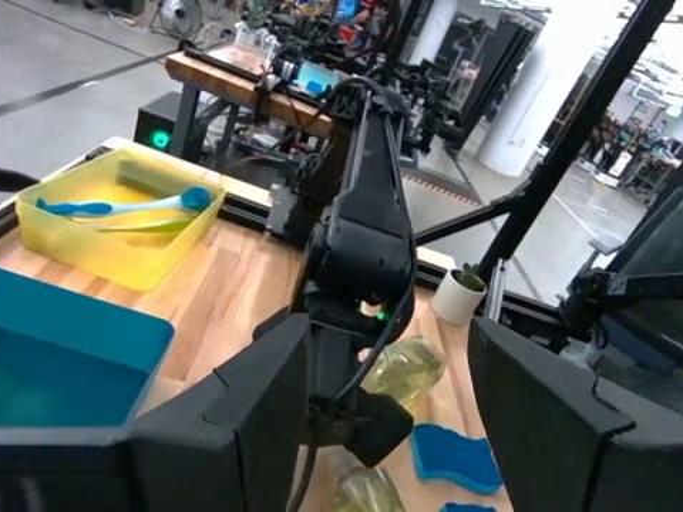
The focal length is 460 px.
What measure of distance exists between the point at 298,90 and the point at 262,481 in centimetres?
192.1

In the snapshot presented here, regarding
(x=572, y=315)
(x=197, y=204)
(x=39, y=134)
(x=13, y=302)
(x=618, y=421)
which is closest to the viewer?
(x=618, y=421)

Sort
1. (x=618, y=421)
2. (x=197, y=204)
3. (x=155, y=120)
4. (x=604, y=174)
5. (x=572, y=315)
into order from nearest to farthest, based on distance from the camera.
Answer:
1. (x=618, y=421)
2. (x=197, y=204)
3. (x=572, y=315)
4. (x=155, y=120)
5. (x=604, y=174)

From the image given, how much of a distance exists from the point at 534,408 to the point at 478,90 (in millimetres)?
4939

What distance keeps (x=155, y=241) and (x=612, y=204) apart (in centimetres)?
536.3

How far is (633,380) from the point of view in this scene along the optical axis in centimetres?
222.7

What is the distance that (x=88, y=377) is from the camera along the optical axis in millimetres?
462

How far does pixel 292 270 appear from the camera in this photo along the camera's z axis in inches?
30.27

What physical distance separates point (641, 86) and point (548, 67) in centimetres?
112.6

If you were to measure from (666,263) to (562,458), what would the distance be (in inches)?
104.23

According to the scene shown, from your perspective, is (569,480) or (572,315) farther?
(572,315)

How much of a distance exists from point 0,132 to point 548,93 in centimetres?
475.9

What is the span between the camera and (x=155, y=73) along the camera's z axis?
414.5 centimetres

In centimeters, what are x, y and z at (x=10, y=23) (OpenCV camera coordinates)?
(-262.1, -184.5, 372.7)

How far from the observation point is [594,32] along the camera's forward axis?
4476 millimetres

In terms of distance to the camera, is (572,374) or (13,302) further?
(13,302)

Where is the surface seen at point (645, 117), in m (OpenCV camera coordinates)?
(3.346, -1.529, 4.936)

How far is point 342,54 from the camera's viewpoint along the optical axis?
7.258 ft

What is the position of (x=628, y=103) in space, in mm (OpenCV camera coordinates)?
(3192, -1705, 5001)

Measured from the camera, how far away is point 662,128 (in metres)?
4.873

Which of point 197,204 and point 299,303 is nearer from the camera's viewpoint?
point 299,303

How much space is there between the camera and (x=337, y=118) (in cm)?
51.1

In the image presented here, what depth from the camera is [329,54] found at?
2.154 metres
